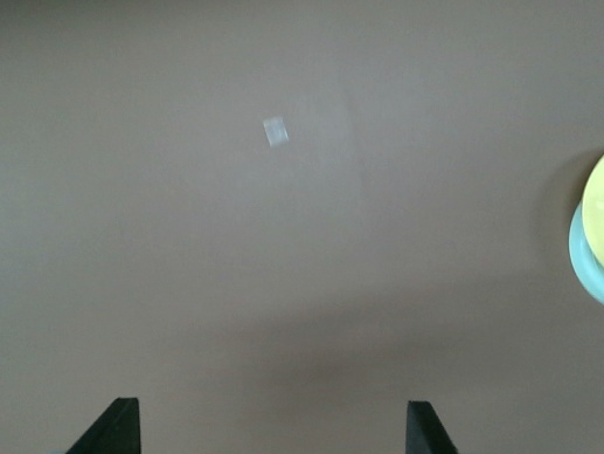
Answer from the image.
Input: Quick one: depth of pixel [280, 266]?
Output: 22.7 inches
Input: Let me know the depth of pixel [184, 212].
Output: 22.8 inches
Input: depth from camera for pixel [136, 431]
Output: 5.8 inches
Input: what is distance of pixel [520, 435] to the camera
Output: 22.5 inches
